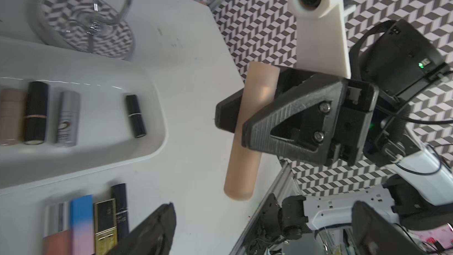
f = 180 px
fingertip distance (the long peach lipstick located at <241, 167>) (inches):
1.1
